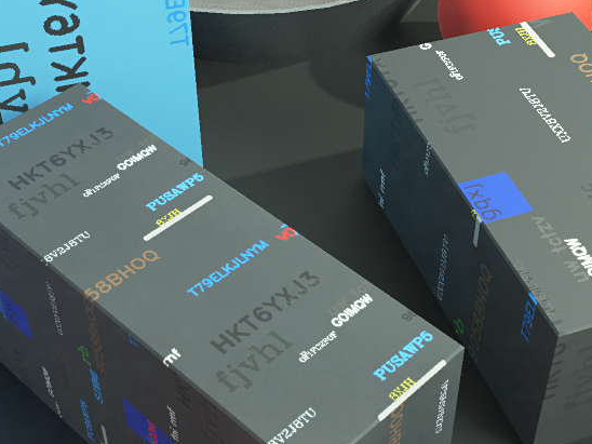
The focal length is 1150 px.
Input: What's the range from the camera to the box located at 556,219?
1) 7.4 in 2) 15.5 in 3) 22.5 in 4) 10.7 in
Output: 2
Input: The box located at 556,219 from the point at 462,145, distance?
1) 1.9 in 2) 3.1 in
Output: 1
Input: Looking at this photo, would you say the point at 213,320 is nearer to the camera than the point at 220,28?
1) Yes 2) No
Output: 1
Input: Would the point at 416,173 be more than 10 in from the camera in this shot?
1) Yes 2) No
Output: 1
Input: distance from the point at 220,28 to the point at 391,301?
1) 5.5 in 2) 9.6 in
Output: 2
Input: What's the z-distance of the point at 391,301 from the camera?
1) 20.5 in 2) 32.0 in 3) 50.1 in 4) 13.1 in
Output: 4
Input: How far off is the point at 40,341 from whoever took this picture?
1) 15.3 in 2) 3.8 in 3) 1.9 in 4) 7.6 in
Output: 1
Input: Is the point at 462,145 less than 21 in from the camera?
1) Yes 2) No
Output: 1
